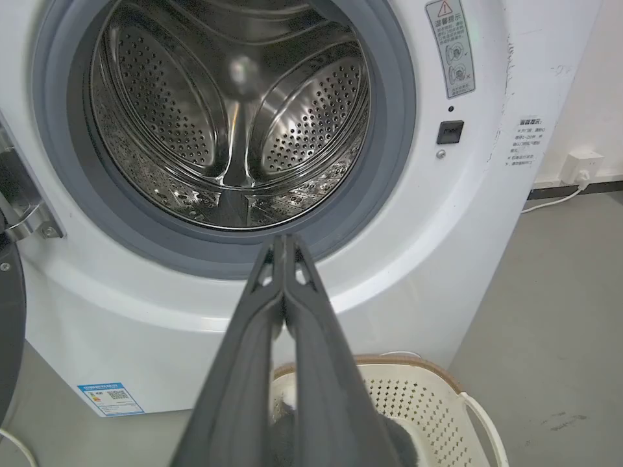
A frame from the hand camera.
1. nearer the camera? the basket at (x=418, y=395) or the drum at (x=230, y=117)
the basket
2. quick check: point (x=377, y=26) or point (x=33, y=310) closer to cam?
point (x=377, y=26)
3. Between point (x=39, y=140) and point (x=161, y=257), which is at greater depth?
point (x=161, y=257)
